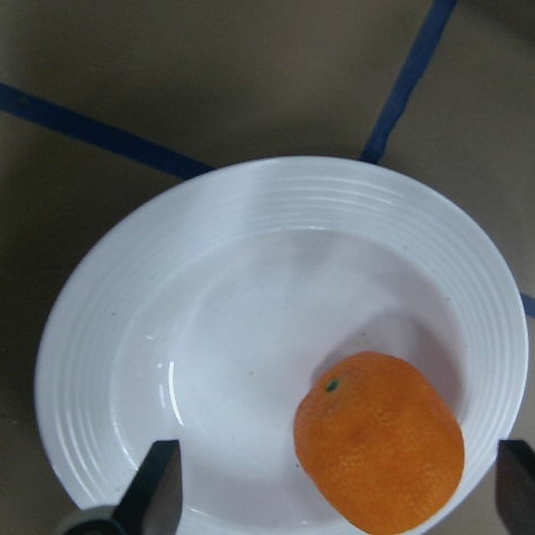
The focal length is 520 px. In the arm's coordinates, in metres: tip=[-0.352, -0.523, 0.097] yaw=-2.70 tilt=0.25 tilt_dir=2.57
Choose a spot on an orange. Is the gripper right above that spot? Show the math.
Orange: pixel (378, 439)
Going straight down, the gripper lands at: (294, 329)
Offset right in the image ≈ 0.026 m
Offset up in the image ≈ -0.025 m
Image right, in the arm's axes = (cos(yaw), sin(yaw)) = (cos(-2.70), sin(-2.70)) = (-0.904, -0.427)
Image up, in the arm's axes = (-sin(yaw), cos(yaw)) = (0.427, -0.904)
Move = offset right × image right + offset up × image up = 0.026 × (-0.904, -0.427) + (-0.025) × (0.427, -0.904) = (-0.034, 0.011) m
Target = tip + move = (-0.352, -0.523) + (-0.034, 0.011) = (-0.386, -0.512) m
Length of the move = √((-0.034)² + 0.011²) = 0.036 m
Lined up (within 0.02 m)? 0.036 ≥ 0.02, so no
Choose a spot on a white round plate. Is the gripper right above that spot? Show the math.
White round plate: pixel (193, 329)
Going straight down, the gripper lands at: (294, 329)
Offset right in the image ≈ -0.047 m
Offset up in the image ≈ 0.008 m
Image right, in the arm's axes = (cos(yaw), sin(yaw)) = (cos(-2.70), sin(-2.70)) = (-0.904, -0.427)
Image up, in the arm's axes = (-sin(yaw), cos(yaw)) = (0.427, -0.904)
Move = offset right × image right + offset up × image up = -0.047 × (-0.904, -0.427) + 0.008 × (0.427, -0.904) = (0.046, 0.013) m
Target = tip + move = (-0.352, -0.523) + (0.046, 0.013) = (-0.306, -0.510) m
Length of the move = √(0.046² + 0.013²) = 0.048 m
Lined up (within 0.02 m)? 0.048 ≥ 0.02, so no
